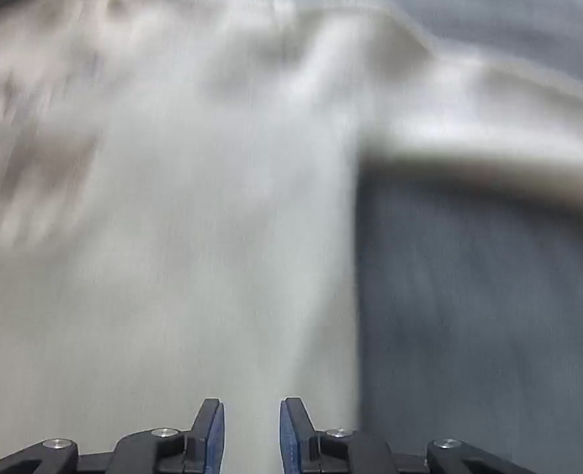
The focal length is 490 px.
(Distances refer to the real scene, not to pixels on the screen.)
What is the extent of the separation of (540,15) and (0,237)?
21.56 inches

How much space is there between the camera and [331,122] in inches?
12.46

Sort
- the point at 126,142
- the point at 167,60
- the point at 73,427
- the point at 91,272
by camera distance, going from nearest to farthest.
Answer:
the point at 73,427 < the point at 91,272 < the point at 126,142 < the point at 167,60

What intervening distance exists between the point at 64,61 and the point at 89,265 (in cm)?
21.5

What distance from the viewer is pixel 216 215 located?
0.876ft

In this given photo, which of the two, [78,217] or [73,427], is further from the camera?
[78,217]

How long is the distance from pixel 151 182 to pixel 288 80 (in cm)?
13.0

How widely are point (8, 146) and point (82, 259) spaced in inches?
4.97

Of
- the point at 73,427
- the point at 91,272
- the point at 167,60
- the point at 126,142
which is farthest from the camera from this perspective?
the point at 167,60

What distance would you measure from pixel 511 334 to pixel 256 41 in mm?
285

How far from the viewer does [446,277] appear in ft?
0.83

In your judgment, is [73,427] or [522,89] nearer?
[73,427]

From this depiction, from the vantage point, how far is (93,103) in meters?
0.33

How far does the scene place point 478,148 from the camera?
311 millimetres

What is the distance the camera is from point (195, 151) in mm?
296

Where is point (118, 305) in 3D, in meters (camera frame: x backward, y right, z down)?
(-0.232, -0.085, 0.033)

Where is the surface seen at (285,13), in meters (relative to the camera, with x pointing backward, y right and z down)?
(-0.405, -0.002, -0.197)

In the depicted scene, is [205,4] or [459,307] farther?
[205,4]

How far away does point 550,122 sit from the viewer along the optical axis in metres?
0.34

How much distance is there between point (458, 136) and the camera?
318 millimetres

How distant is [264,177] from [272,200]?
0.02 metres

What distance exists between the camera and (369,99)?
1.099ft

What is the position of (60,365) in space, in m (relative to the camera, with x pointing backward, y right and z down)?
(-0.212, -0.110, 0.060)
